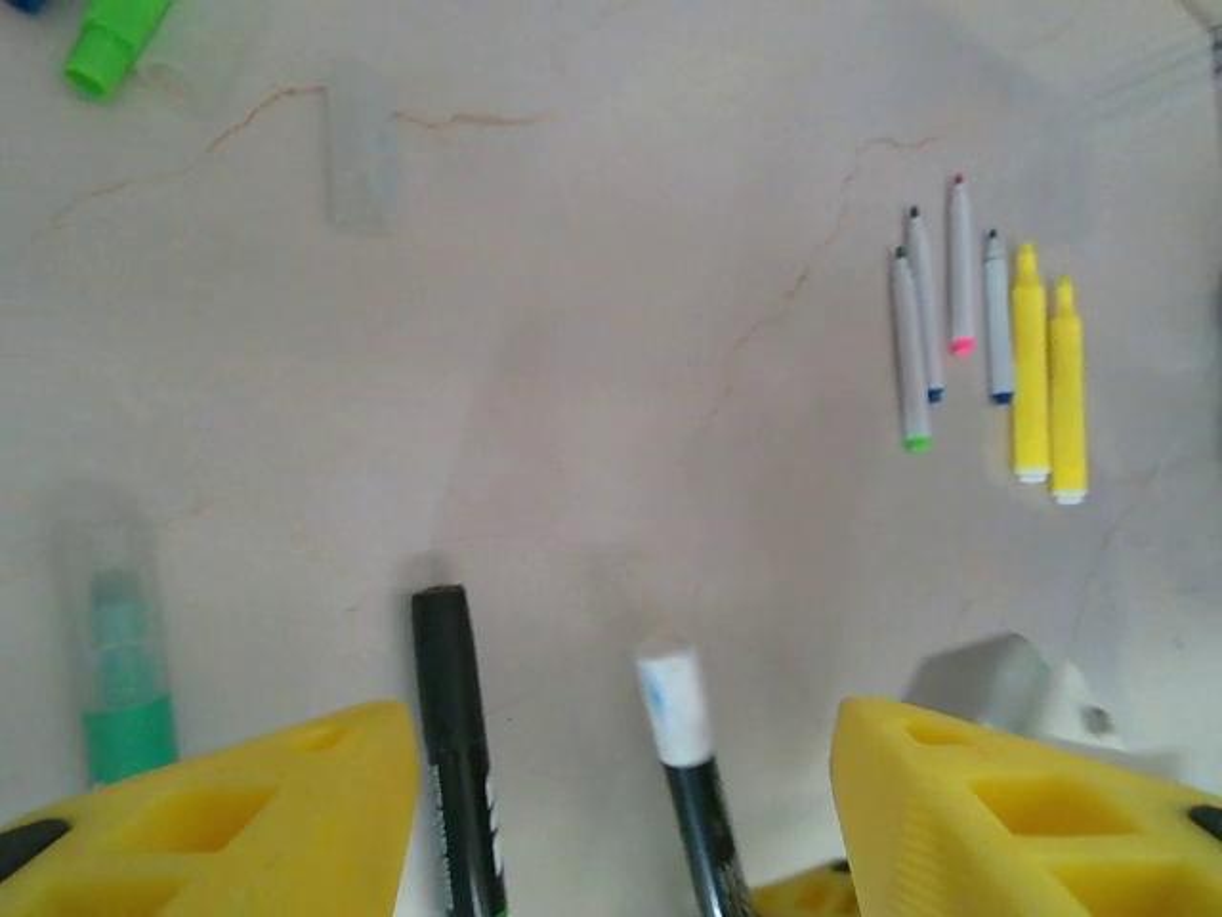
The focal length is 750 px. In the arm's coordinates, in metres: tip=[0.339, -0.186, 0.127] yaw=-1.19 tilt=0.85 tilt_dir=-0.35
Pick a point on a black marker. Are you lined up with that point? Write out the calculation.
Black marker: at (447, 673)
Where the gripper would land if lowered straight down: (351, 658)
Gap right in the picture ≈ 0.019 m
Gap up in the picture ≈ -0.003 m
Picture right, in the arm's axes = (cos(yaw), sin(yaw)) = (cos(-1.19), sin(-1.19)) = (0.372, -0.928)
Picture up, in the arm's axes = (-sin(yaw), cos(yaw)) = (0.928, 0.372)
Move = gap right * picture right + gap up * picture up = 0.019 * (0.372, -0.928) + (-0.003) * (0.928, 0.372) = (0.004, -0.019) m
New position = tip + move = (0.339, -0.186) + (0.004, -0.019) = (0.343, -0.205) m
Distance to move = sqrt(0.004^2 + (-0.019)^2) = 0.019 m
Lined up (within 0.02 m)? 0.019 < 0.02, so yes
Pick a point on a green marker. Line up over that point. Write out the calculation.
Green marker: at (117, 29)
Where the gripper would land if lowered straight down: (351, 658)
Gap right in the picture ≈ -0.059 m
Gap up in the picture ≈ 0.132 m
Picture right, in the arm's axes = (cos(yaw), sin(yaw)) = (cos(-1.19), sin(-1.19)) = (0.372, -0.928)
Picture up, in the arm's axes = (-sin(yaw), cos(yaw)) = (0.928, 0.372)
Move = gap right * picture right + gap up * picture up = -0.059 * (0.372, -0.928) + 0.132 * (0.928, 0.372) = (0.101, 0.104) m
New position = tip + move = (0.339, -0.186) + (0.101, 0.104) = (0.440, -0.082) m
Distance to move = sqrt(0.101^2 + 0.104^2) = 0.145 m
Lined up to begin with (within 0.02 m)? 0.145 >= 0.02, so no
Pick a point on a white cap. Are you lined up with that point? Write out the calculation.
White cap: at (669, 663)
Where the gripper would land if lowered straight down: (351, 658)
Gap right in the picture ≈ 0.070 m
Gap up in the picture ≈ -0.003 m
Picture right, in the arm's axes = (cos(yaw), sin(yaw)) = (cos(-1.19), sin(-1.19)) = (0.372, -0.928)
Picture up, in the arm's axes = (-sin(yaw), cos(yaw)) = (0.928, 0.372)
Move = gap right * picture right + gap up * picture up = 0.070 * (0.372, -0.928) + (-0.003) * (0.928, 0.372) = (0.023, -0.066) m
New position = tip + move = (0.339, -0.186) + (0.023, -0.066) = (0.362, -0.252) m
Distance to move = sqrt(0.023^2 + (-0.066)^2) = 0.070 m
Lined up (within 0.02 m)? 0.070 >= 0.02, so no
